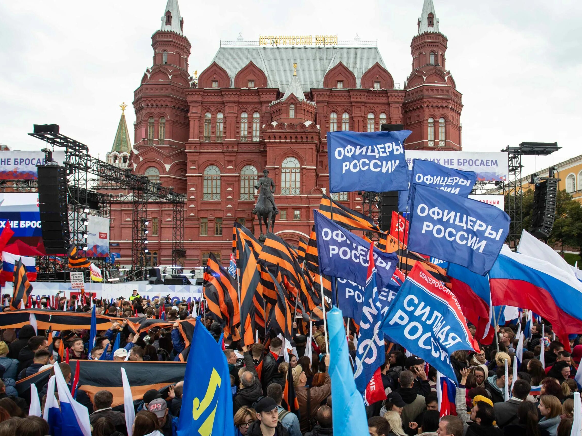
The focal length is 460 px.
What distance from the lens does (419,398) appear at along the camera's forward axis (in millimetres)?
5218

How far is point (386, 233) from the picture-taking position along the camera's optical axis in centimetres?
1025

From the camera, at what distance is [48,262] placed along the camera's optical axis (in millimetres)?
29195

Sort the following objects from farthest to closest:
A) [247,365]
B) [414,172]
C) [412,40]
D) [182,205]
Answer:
1. [412,40]
2. [182,205]
3. [414,172]
4. [247,365]

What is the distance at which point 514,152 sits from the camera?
3102cm

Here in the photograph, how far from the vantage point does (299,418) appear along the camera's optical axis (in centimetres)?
544

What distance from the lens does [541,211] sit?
1016 inches

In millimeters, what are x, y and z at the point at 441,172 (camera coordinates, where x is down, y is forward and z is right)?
(-878, 8897, 2899)

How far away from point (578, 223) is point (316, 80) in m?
29.0

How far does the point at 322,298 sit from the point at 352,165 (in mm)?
2622

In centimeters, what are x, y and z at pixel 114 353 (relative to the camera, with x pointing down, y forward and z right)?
(206, 688, -269)

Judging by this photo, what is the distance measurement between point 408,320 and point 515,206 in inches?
1213

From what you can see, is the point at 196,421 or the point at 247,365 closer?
the point at 196,421

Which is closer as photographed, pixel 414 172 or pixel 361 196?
pixel 414 172

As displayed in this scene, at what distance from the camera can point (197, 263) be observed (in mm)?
42592

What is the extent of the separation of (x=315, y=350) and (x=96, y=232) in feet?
101

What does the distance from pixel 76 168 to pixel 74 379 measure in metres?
23.0

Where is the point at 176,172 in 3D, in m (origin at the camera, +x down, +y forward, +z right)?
(-4.64, 46.12, -11.64)

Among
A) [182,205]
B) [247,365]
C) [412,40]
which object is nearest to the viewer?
[247,365]

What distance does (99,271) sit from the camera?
19968 mm

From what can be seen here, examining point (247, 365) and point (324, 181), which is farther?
point (324, 181)

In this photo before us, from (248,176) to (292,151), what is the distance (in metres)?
5.87

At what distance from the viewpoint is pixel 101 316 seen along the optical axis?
9745 mm
